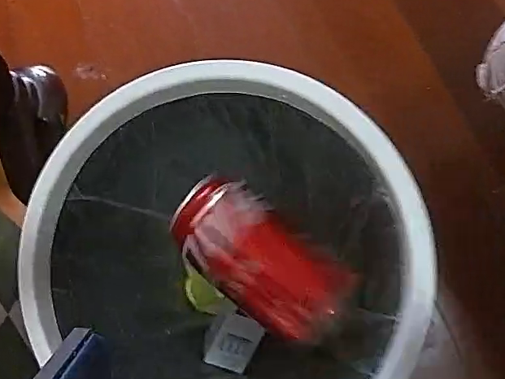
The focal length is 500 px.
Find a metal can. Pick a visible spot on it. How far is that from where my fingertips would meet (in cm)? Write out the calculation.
Where the fingertips would meet: at (324, 328), depth ≈ 12.9 cm
Metal can: at (232, 237), depth ≈ 32.8 cm
Forward = object depth - fingertip depth = 32.8 - 12.9 = 19.9 cm
Right of the fingertips ≈ -5.9 cm
Down from the fingertips ≈ -0.5 cm
Straight-line distance = √(forward² + right² + down²) = √(19.9² + (-5.9)² + (-0.5)²) = 20.8 cm
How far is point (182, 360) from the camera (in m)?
0.367
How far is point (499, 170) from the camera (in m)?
0.533
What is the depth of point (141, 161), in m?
0.332
